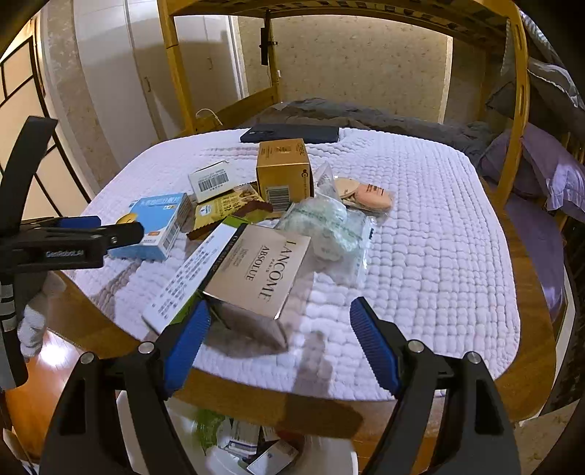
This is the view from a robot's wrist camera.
The depth of the point at 467,201 is 21 centimeters.
From where the picture was taken, the point at 340,369 is about 12 centimeters away.
The range from the camera to the point at 164,76 is 115 centimeters.
